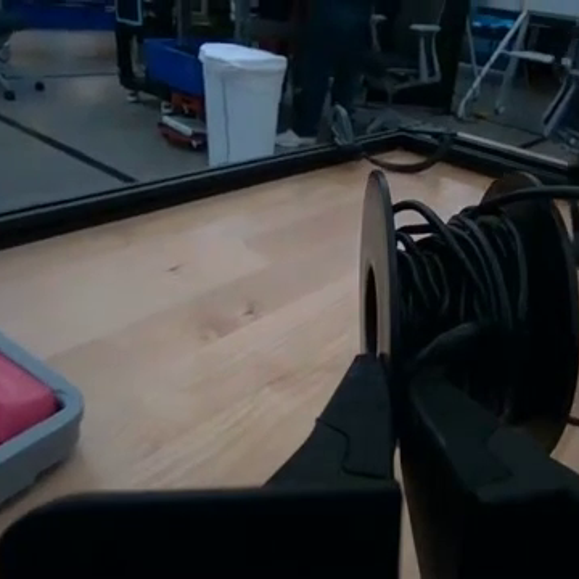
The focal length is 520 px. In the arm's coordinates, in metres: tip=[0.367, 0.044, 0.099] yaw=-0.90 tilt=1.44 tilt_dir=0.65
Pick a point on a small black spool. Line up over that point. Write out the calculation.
Small black spool: at (468, 298)
Where the gripper would land: (400, 384)
Error right in the image: about 0.014 m
Error up in the image: about 0.017 m
Image right, in the arm's axes = (cos(yaw), sin(yaw)) = (cos(-0.90), sin(-0.90)) = (0.622, -0.783)
Image up, in the arm's axes = (-sin(yaw), cos(yaw)) = (0.783, 0.622)
Move = error right * image right + error up * image up = 0.014 * (0.622, -0.783) + 0.017 * (0.783, 0.622) = (0.022, 0.000) m
Target = tip + move = (0.367, 0.044) + (0.022, 0.000) = (0.389, 0.044) m
Length of the move = sqrt(0.022^2 + 0.000^2) = 0.022 m
Lined up before moving (within 0.02 m)? 0.022 >= 0.02, so no
